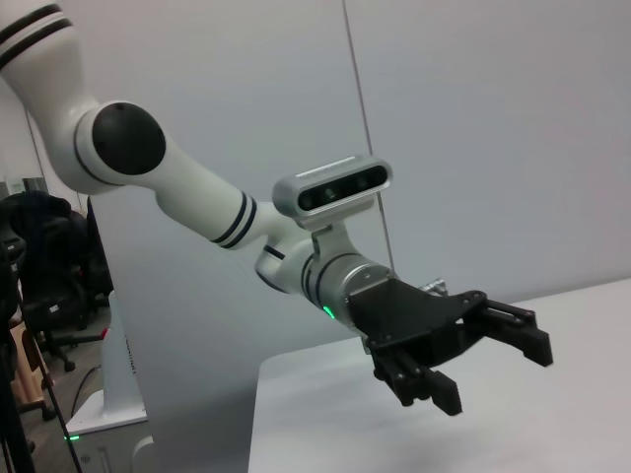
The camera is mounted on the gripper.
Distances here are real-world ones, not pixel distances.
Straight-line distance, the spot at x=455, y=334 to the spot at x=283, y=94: 20.5 inches.
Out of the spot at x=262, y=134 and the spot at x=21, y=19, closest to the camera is the spot at x=21, y=19.
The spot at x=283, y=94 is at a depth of 33.6 inches.
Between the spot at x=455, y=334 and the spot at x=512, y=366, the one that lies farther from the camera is the spot at x=512, y=366.
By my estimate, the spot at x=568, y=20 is 33.1 inches from the camera.
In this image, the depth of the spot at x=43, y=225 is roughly 173.4 inches.
